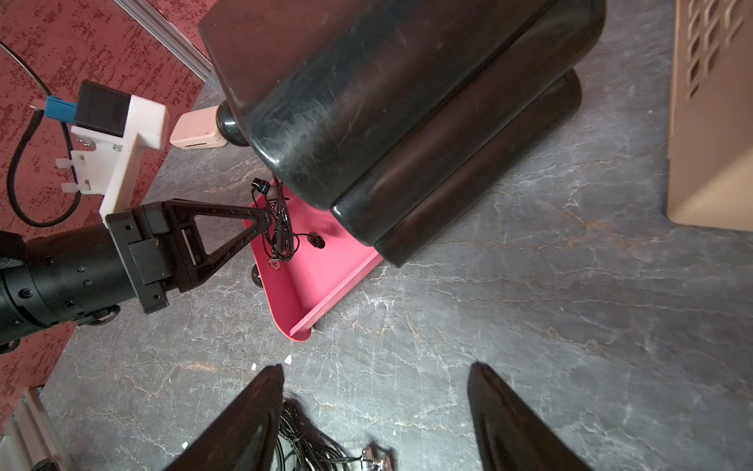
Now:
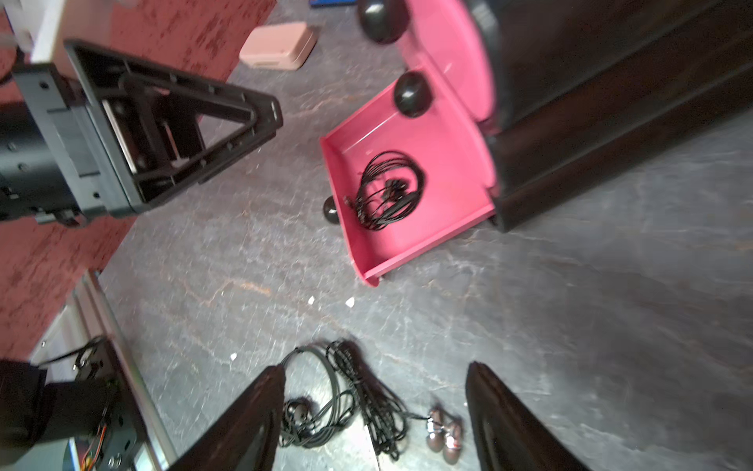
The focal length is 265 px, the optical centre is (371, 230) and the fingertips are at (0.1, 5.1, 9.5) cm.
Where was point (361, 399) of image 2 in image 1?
[303, 456]
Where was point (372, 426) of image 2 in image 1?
out of view
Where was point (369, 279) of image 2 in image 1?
[294, 335]
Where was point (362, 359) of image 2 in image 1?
[304, 414]
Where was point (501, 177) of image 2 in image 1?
[355, 235]
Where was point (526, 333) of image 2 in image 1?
[433, 352]
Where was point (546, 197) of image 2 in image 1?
[417, 234]
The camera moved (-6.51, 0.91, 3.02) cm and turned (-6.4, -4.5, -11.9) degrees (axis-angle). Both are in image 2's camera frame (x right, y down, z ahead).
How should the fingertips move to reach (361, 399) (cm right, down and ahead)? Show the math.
Same point in image 1: (303, 456)
Lens distortion: small
With the camera's turn undone = (303, 456) rotated by (6.4, 4.5, 11.9) degrees = (292, 391)
Parallax in x = 292 - 361 = -69 px
Pixels from centre = 292 - 371 = -79 px
Depth = (focal length * move right - pixels from centre * move ahead) / parallax = (265 * (-6.51) - (-79) * 3.02) / (-69) = (-1725.15 - (-238.58)) / (-69) = -1486.57 / (-69) = 21.5 cm
Right of the camera ~ -0.8 cm
Down from the camera ~ 12.8 cm
Offset = (right, down, depth) - fingertips = (-0.8, 12.8, 21.5) - (0.1, 5.1, 9.5) = (-0.9, 7.7, 12.0) cm
Between the fingers? no
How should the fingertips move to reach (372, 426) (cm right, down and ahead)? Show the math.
Same point in image 1: out of view, so can't triangulate
Depth ~ 21.0 cm
Right of the camera ~ 0.1 cm
Down from the camera ~ 14.6 cm
Offset = (right, down, depth) - fingertips = (0.1, 14.6, 21.0) - (0.1, 5.1, 9.5) = (0.0, 9.5, 11.5) cm
Between the fingers? no
